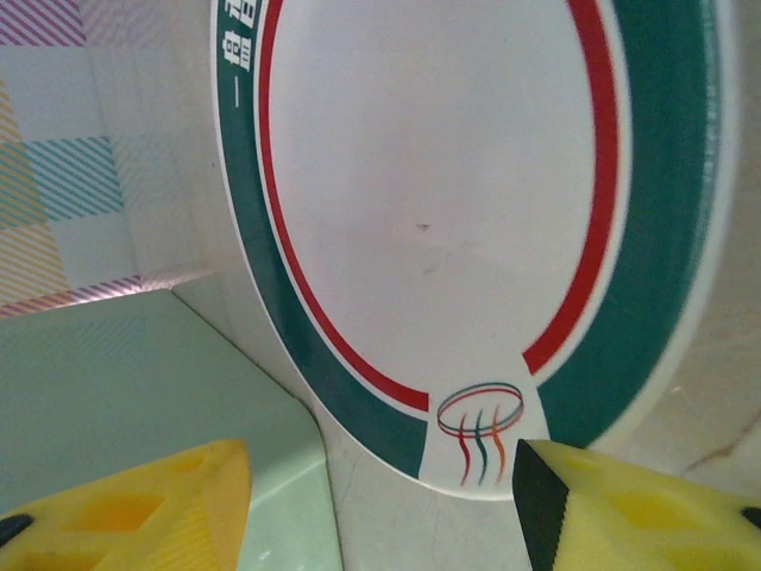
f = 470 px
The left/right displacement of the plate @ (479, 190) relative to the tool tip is 2.2 centimetres to the right.
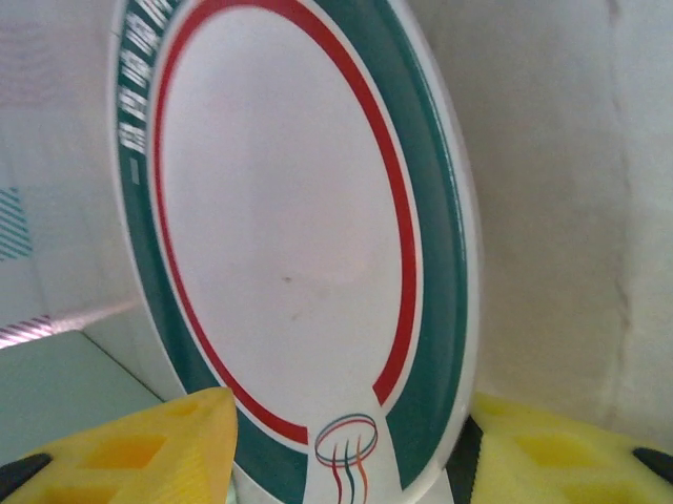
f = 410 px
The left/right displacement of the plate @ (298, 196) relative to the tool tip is 1.1 centimetres to the left.
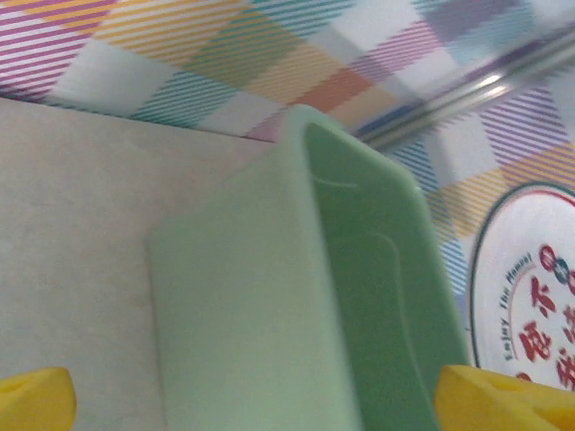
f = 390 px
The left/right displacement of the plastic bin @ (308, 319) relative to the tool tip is 3.2 centimetres to the right.
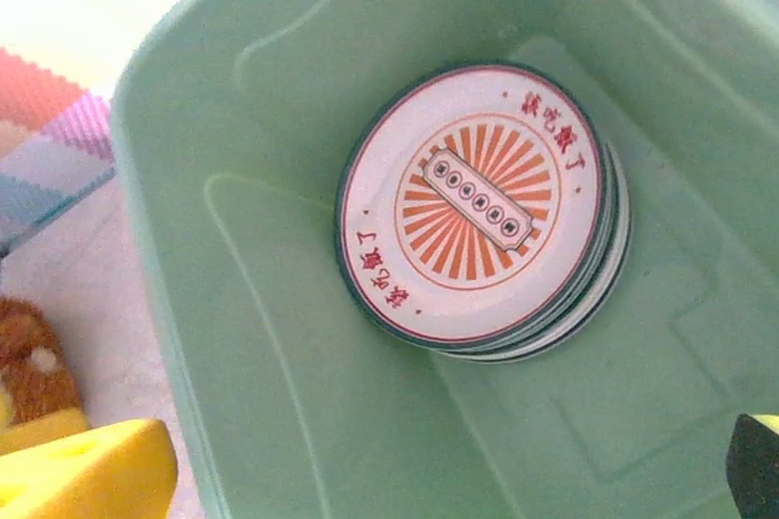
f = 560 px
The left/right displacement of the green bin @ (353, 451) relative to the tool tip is 4.6 centimetres to the left.
